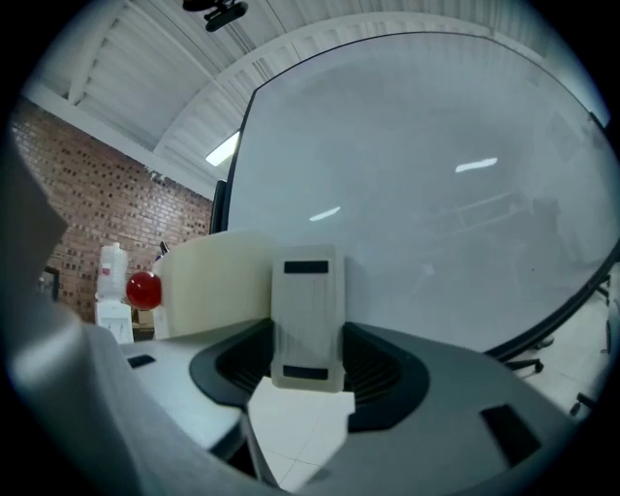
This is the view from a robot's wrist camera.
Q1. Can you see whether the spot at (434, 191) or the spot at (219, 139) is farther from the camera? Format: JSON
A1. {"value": "spot at (219, 139)"}

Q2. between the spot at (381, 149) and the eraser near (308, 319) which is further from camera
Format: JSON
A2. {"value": "spot at (381, 149)"}

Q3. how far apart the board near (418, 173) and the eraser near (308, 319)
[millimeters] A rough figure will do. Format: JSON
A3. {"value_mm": 150}

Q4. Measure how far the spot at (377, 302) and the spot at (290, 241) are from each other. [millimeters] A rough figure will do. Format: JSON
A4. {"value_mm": 97}

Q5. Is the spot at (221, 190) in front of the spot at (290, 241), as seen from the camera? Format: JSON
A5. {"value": false}

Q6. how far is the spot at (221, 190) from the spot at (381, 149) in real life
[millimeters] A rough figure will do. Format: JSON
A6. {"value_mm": 255}

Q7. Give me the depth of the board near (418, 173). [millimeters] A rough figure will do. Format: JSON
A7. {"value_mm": 105}

